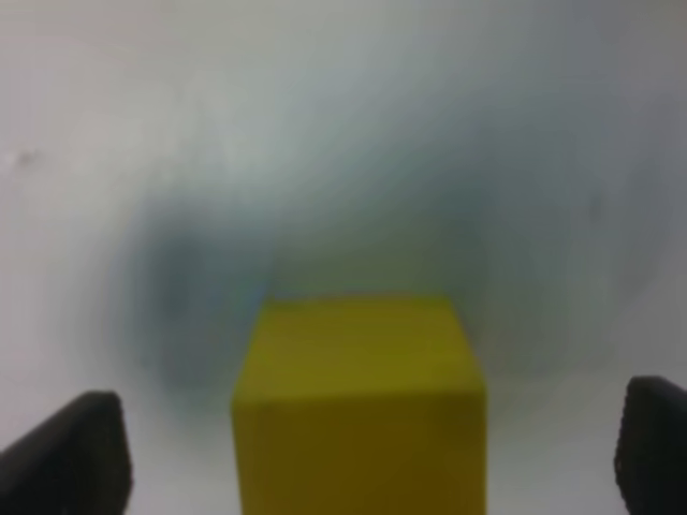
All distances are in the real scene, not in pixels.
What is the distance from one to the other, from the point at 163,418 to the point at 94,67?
8.1cm

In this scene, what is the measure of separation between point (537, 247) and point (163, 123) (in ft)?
0.285

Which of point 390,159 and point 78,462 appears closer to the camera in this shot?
point 78,462

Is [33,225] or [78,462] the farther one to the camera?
[33,225]

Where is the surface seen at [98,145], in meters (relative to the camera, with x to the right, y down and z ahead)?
(-0.052, -0.024, 0.139)

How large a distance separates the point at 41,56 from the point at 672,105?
0.131 m

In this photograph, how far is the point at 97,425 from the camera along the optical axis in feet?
0.344

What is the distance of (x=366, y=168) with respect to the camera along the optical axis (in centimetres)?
14.5

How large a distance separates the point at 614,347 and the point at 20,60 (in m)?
0.144

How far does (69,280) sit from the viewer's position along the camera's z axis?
147 mm

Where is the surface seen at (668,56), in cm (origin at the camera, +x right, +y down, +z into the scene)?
(6.7, -4.2, 13.6)

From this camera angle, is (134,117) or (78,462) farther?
(134,117)

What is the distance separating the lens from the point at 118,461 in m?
0.114

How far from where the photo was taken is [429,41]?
135mm

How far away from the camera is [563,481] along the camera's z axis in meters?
0.162

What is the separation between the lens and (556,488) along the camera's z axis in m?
0.163

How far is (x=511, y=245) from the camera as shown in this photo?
0.493 feet

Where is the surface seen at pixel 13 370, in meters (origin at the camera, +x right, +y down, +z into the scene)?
(-0.076, 0.026, 0.151)

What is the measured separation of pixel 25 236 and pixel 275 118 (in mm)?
60

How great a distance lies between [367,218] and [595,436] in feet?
0.254

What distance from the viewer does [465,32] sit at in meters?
0.135
